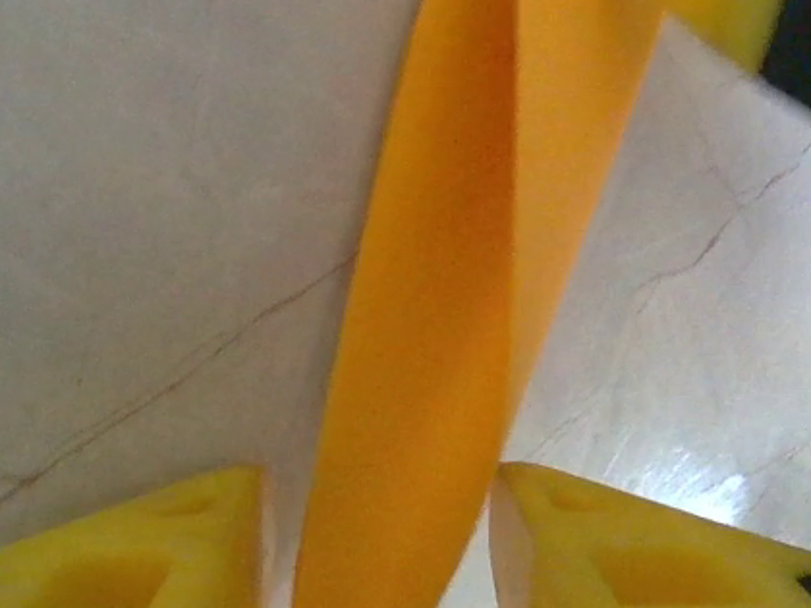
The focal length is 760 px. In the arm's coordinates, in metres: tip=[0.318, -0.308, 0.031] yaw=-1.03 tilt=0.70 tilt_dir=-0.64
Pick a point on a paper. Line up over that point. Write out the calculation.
Paper: at (443, 331)
Spot straight below the gripper: (338, 473)
Gap right in the image ≈ 0.017 m
Gap up in the image ≈ 0.017 m
Image right, in the arm's axes = (cos(yaw), sin(yaw)) = (cos(-1.03), sin(-1.03)) = (0.515, -0.857)
Image up, in the arm's axes = (-sin(yaw), cos(yaw)) = (0.857, 0.515)
Move = gap right × image right + gap up × image up = 0.017 × (0.515, -0.857) + 0.017 × (0.857, 0.515) = (0.023, -0.006) m
Target = tip + move = (0.318, -0.308) + (0.023, -0.006) = (0.341, -0.314) m
Length of the move = √(0.023² + (-0.006)²) = 0.024 m
Lined up before the move (within 0.02 m)? 0.024 ≥ 0.02, so no
